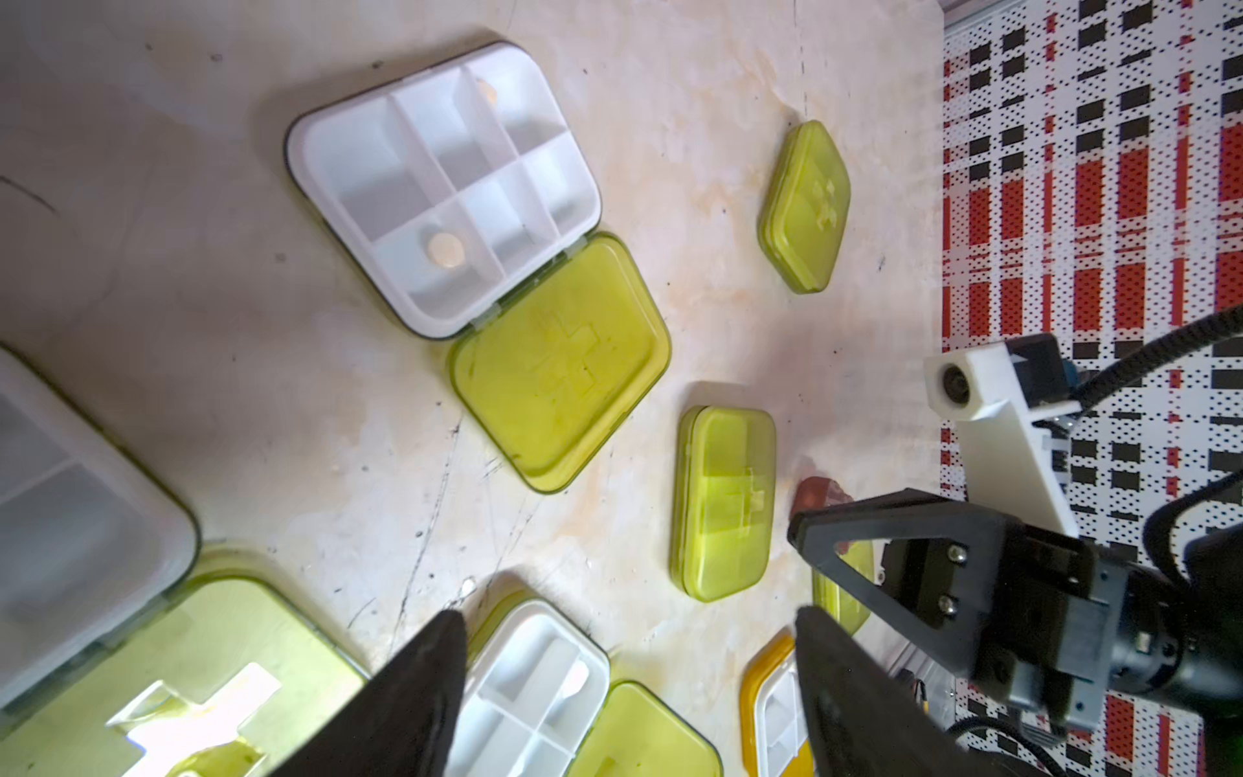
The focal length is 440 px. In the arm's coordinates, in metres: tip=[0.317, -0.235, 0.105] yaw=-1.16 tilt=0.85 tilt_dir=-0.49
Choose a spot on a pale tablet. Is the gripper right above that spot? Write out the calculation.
Pale tablet: at (447, 249)
Spot straight below the gripper: (462, 531)
Error right in the picture ≈ -0.010 m
Error up in the picture ≈ 0.095 m
Picture right, in the arm's axes = (cos(yaw), sin(yaw)) = (cos(-1.16), sin(-1.16)) = (0.399, -0.917)
Picture up, in the arm's axes = (-sin(yaw), cos(yaw)) = (0.917, 0.399)
Move = error right * picture right + error up * picture up = -0.010 * (0.399, -0.917) + 0.095 * (0.917, 0.399) = (0.083, 0.047) m
Goal = tip + move = (0.317, -0.235) + (0.083, 0.047) = (0.400, -0.188) m
Length of the move = sqrt(0.083^2 + 0.047^2) = 0.095 m
Lined up (within 0.02 m)? 0.095 >= 0.02, so no
